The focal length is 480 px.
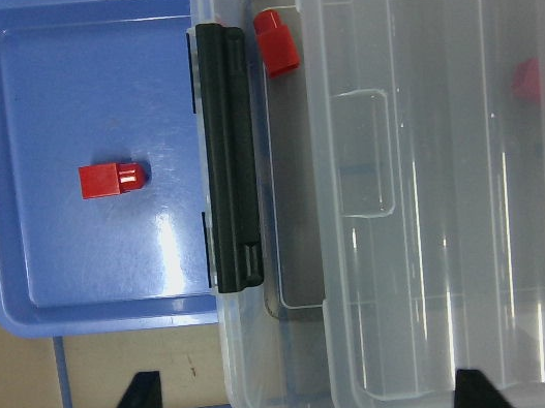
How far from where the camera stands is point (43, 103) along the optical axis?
485 mm

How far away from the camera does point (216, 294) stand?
1.088 feet

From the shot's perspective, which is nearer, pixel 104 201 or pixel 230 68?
pixel 230 68

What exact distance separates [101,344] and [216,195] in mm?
282

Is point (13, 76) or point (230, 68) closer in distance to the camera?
point (230, 68)

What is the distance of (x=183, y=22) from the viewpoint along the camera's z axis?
0.479m

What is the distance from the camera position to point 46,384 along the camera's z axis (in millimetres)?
510

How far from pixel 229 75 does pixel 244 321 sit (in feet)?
0.553

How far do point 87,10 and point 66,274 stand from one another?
0.871ft

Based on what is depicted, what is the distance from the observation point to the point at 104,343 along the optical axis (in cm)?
50.6

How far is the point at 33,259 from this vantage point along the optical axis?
1.633 ft

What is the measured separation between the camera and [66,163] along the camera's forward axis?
0.490m

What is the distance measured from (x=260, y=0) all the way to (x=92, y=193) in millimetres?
252

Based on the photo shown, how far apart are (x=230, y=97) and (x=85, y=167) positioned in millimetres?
209

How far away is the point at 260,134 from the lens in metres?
0.485

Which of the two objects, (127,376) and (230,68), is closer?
(230,68)

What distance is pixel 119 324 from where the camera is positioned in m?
0.483

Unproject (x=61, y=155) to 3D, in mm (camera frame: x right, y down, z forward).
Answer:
(-215, -50, 489)

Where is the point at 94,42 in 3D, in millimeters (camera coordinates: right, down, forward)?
(-179, -162, 480)

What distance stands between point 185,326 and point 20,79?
0.305 m

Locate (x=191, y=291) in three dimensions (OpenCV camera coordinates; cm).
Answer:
(-8.4, 9.2, 50.2)
